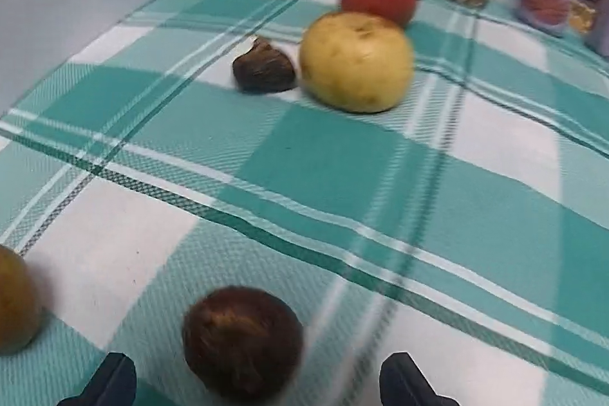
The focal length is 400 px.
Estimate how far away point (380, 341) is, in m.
0.14
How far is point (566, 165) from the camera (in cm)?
18.6
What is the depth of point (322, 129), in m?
0.21
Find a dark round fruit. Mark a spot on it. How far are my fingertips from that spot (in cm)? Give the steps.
Where the fingertips would meet: at (258, 363), depth ~ 12.9 cm
Dark round fruit: at (241, 335), depth ~ 12.6 cm
Ahead = object depth - fingertip depth = 12.6 - 12.9 = -0.3 cm
Right of the fingertips ~ -0.6 cm
Down from the fingertips ~ -1.0 cm
Straight-line distance = sqrt(ahead**2 + right**2 + down**2) = sqrt((-0.3)**2 + (-0.6)**2 + (-1.0)**2) = 1.2 cm
